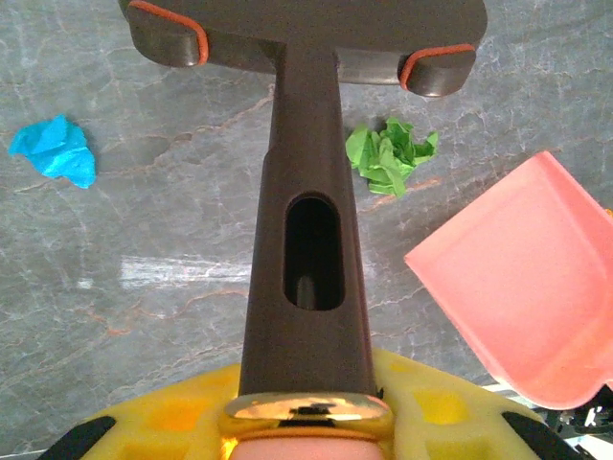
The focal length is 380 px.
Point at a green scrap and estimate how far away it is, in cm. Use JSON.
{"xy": [386, 157], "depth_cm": 22.4}
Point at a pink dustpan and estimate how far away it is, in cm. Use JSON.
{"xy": [518, 268], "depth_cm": 29.1}
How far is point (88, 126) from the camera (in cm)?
20.1
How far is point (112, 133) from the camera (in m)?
0.205
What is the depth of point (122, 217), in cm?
21.9
